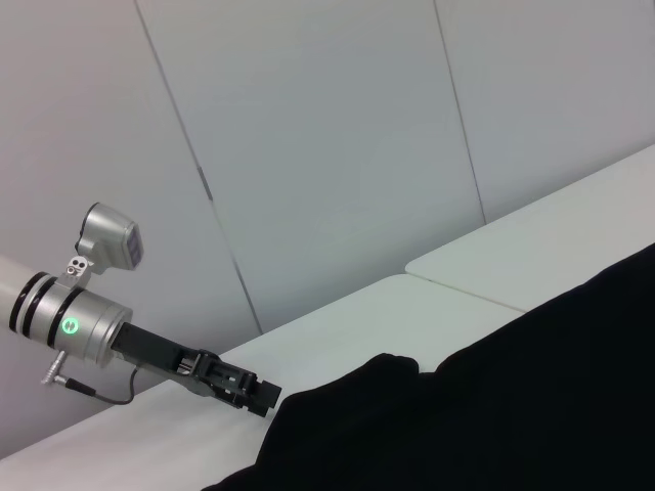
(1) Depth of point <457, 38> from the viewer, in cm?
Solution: 87.2 centimetres, roughly.
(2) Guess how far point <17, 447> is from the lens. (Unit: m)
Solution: Its depth is about 0.746 metres.
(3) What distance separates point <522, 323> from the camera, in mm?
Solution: The camera is 602 millimetres from point <522, 323>.
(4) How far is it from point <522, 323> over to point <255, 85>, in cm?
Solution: Just about 43.4 centimetres.
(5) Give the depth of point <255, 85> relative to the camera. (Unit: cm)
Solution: I'd say 78.2 centimetres.
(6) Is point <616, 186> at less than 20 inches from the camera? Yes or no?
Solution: No
